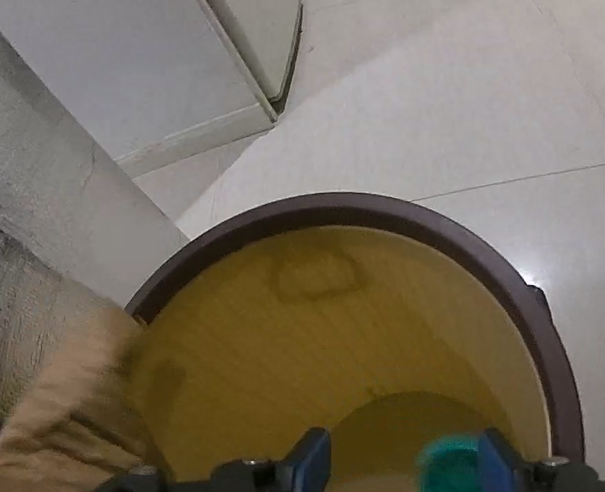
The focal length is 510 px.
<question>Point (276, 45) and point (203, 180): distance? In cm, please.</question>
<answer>36.3 cm</answer>
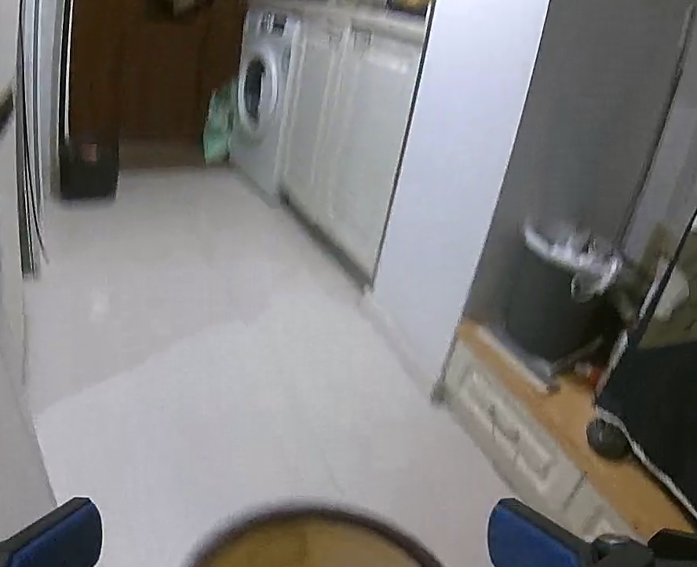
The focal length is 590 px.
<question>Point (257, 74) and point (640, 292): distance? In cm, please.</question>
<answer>192.6 cm</answer>
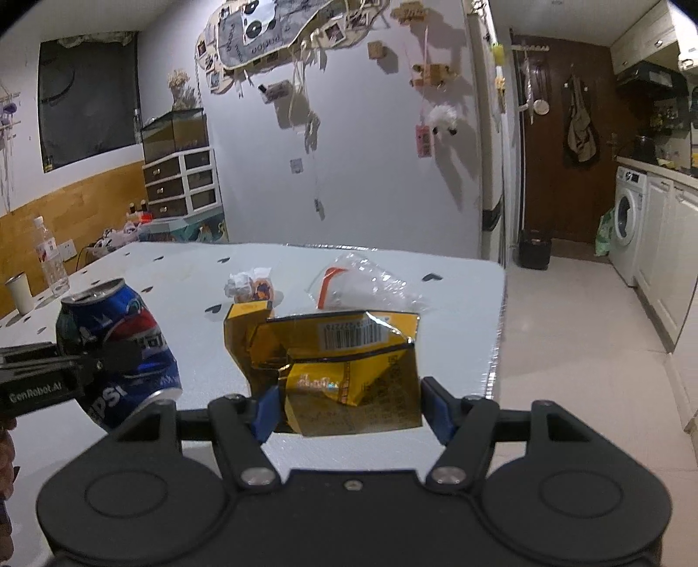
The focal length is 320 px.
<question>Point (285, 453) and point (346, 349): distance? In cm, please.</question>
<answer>13.8 cm</answer>
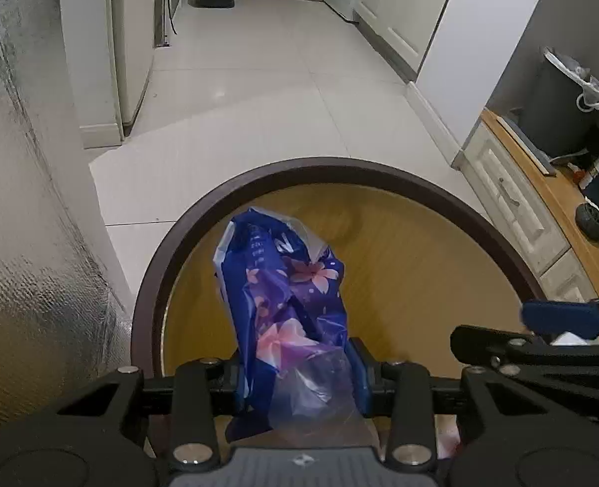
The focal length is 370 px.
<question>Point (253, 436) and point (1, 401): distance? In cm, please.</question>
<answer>15.0 cm</answer>
